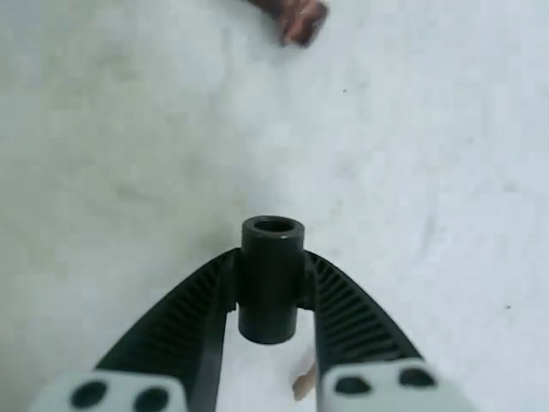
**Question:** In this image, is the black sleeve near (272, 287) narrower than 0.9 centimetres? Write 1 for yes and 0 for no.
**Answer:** 0

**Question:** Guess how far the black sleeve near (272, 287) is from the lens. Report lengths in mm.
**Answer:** I'd say 116 millimetres.

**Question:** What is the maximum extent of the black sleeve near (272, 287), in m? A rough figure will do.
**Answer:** around 0.04 metres

